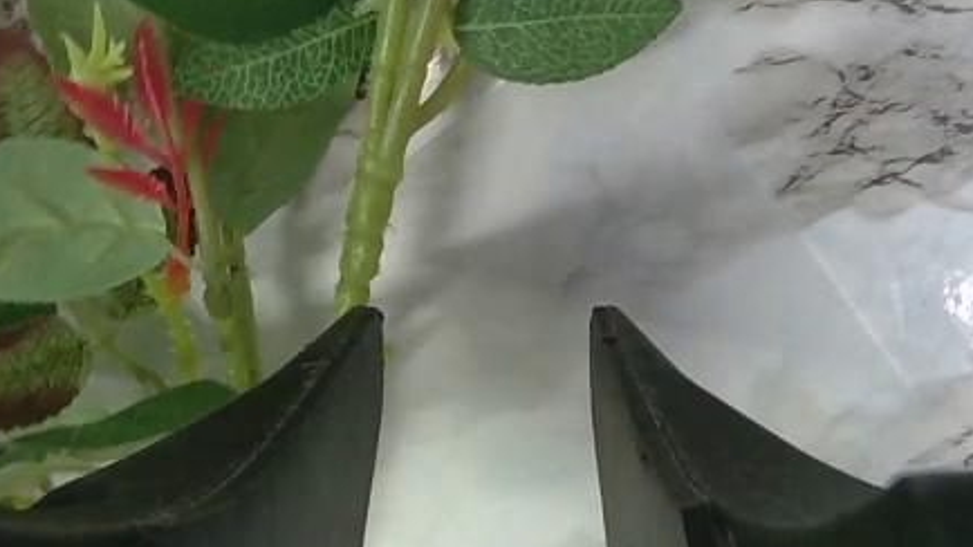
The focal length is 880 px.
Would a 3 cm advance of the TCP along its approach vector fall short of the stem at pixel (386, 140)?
no
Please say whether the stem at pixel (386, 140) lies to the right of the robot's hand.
no
